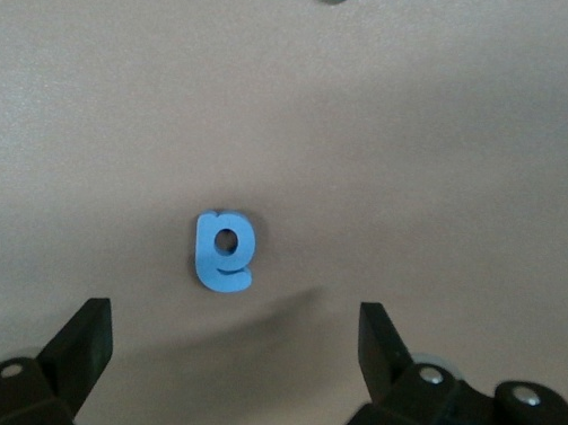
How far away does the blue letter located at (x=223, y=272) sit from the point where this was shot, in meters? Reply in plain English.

Looking through the camera, the blue letter located at (x=223, y=272) is about 0.179 meters away.

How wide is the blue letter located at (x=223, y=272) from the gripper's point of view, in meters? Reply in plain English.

The width of the blue letter located at (x=223, y=272) is 0.023 meters.

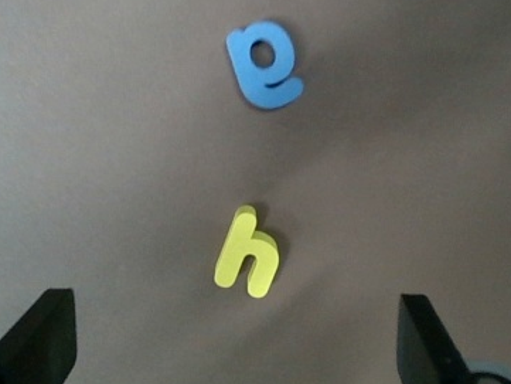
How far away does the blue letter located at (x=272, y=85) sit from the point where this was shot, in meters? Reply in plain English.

Looking through the camera, the blue letter located at (x=272, y=85) is about 0.215 meters away.

